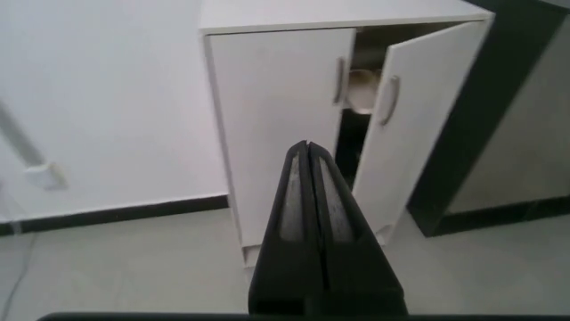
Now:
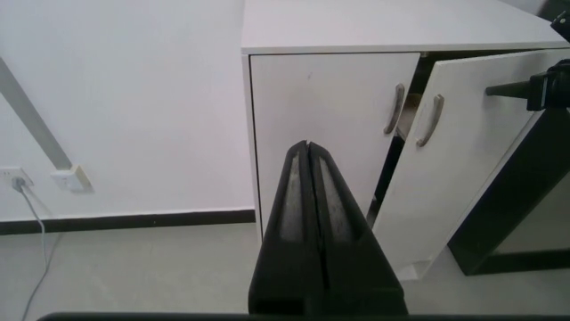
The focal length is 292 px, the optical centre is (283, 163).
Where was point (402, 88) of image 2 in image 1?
[343, 61]
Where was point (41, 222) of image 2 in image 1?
[16, 222]
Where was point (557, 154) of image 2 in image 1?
[485, 117]
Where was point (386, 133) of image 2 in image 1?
[334, 102]
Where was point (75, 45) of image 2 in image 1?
[40, 39]
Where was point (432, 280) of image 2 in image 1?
[397, 244]
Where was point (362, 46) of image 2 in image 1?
[304, 25]
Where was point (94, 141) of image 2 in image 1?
[66, 135]
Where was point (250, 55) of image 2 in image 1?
[208, 35]
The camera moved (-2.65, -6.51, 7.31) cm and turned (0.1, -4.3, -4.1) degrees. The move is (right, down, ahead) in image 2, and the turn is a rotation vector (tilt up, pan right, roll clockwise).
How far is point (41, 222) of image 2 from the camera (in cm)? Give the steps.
Same point in image 1: (16, 222)
Lens distortion: small
Without the rotation = (16, 222) rotated by (-0.1, 4.3, 4.1) degrees = (50, 202)
Shift in y = 202 - 222 = -20 px
Pixels from centre = 202 - 163 = 39 px
Depth = (focal length · move down - pixels from centre · move ahead) / shift = (292 · (-6.51) - 39 · 7.31) / (-20) = (-1900.92 - 285.09) / (-20) = -2186.01 / (-20) = 109.3 cm
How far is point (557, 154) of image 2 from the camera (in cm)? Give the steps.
Same point in image 1: (485, 117)
Lens distortion: small
Without the rotation = (485, 117) rotated by (-0.1, 4.3, 4.1) degrees = (522, 131)
Shift in x = 522 - 557 = -35 px
Pixels from centre = 522 - 283 = 239 px
Depth = (focal length · move right - pixels from centre · move ahead) / shift = (292 · (-2.65) - 239 · 7.31) / (-35) = (-773.8 - 1747.09) / (-35) = -2520.89 / (-35) = 72.0 cm
